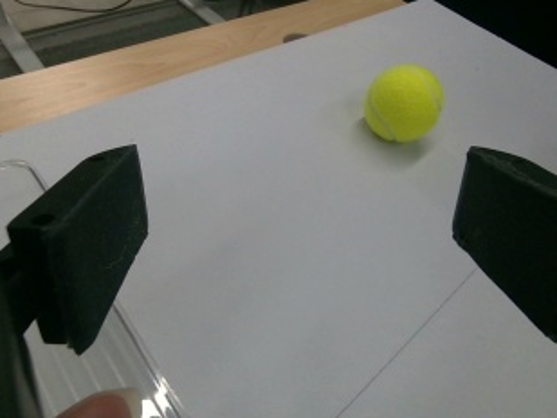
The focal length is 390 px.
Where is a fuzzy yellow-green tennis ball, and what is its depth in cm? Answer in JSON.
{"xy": [404, 96], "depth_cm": 31.7}
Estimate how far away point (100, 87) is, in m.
0.382
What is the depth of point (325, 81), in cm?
40.5
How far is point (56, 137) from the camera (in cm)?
30.3
